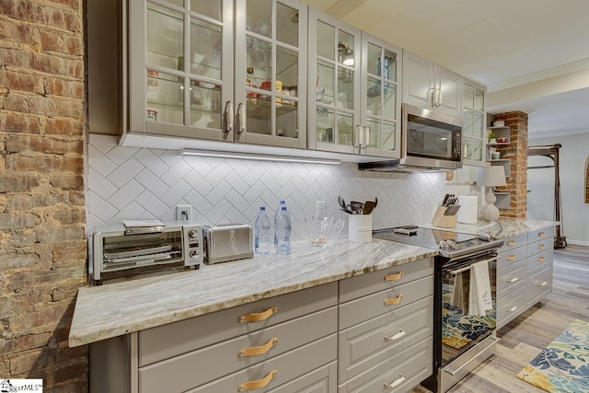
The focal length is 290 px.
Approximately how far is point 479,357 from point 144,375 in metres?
2.25

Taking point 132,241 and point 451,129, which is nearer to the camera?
point 132,241

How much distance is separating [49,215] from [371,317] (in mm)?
1490

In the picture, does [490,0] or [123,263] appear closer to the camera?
[123,263]

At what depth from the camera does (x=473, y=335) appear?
6.60 ft

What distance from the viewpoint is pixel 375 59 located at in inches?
78.0

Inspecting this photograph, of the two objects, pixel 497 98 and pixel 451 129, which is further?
pixel 497 98

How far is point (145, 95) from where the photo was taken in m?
1.15

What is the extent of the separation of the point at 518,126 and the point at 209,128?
4.57m

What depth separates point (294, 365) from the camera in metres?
1.21

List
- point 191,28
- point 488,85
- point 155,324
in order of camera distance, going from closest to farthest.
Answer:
point 155,324 → point 191,28 → point 488,85

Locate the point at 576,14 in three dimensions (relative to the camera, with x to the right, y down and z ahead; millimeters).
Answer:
(2210, -1428, 2236)

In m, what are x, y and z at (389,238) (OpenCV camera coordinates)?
(0.74, 0.33, 2.20)

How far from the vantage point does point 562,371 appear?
2057 mm

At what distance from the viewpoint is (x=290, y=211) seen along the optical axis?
1.99 metres

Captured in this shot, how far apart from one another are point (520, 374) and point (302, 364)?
71.2 inches

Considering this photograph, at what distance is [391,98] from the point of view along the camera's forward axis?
2.08m

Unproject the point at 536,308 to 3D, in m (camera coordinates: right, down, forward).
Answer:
(2.65, 1.23, 3.13)

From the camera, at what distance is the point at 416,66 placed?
7.27 ft

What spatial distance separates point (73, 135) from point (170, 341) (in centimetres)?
84

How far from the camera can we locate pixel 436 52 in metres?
2.82

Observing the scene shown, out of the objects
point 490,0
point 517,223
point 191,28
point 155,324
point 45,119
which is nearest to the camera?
point 155,324

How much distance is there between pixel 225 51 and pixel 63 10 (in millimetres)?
597
